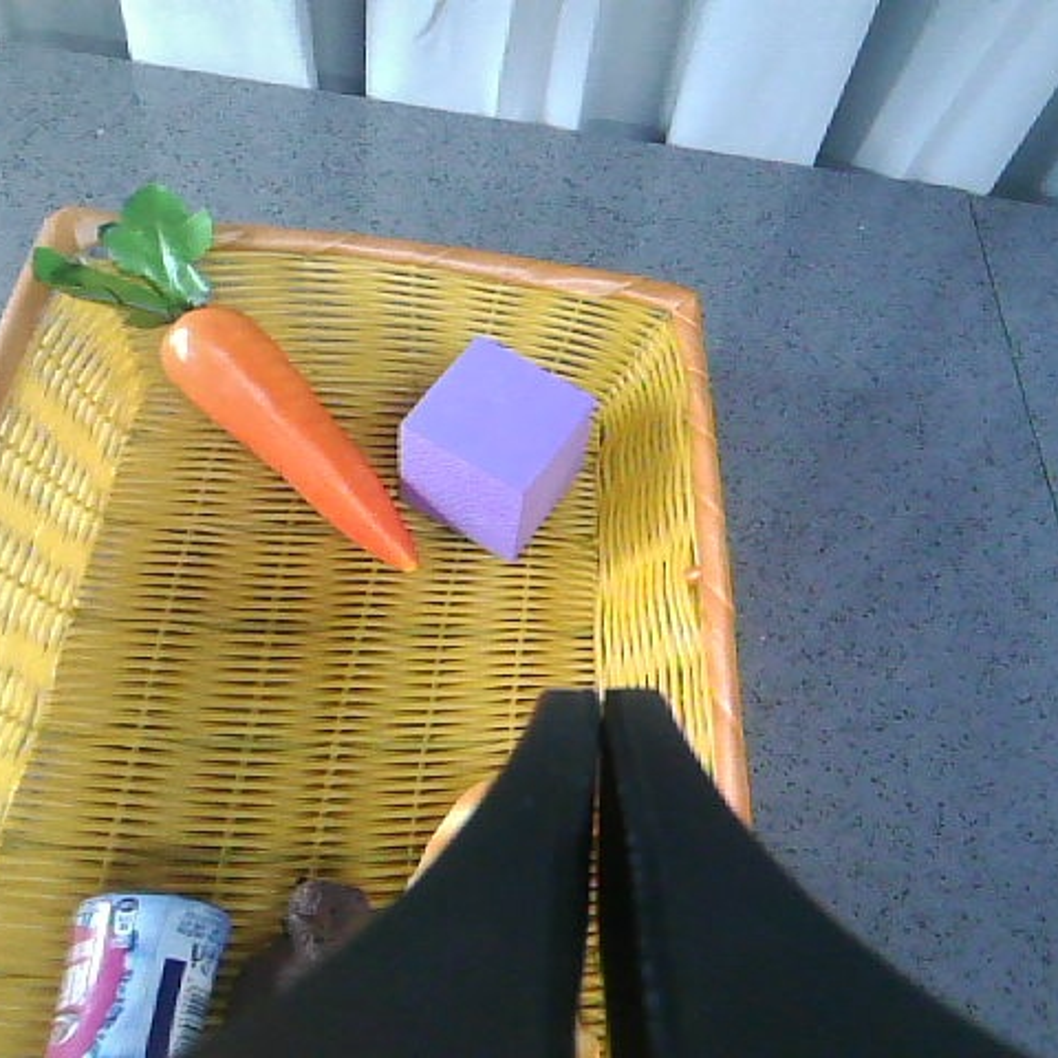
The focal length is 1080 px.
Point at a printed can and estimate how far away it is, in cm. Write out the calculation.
Pixel: (144, 957)
Edges: (66, 966), (208, 996)
Span in the image = sqrt((208 - 66)^2 + (996 - 966)^2) = 145 px
True span ≈ 4.3 cm
Distance from the camera = focal length * true span / span in the image = 1080 * 4.3 / 145 = 32.0 cm
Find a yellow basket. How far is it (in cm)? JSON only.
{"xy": [177, 693], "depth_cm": 42.0}
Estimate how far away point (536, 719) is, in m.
0.103
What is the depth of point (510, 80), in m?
0.623
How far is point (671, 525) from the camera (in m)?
0.459
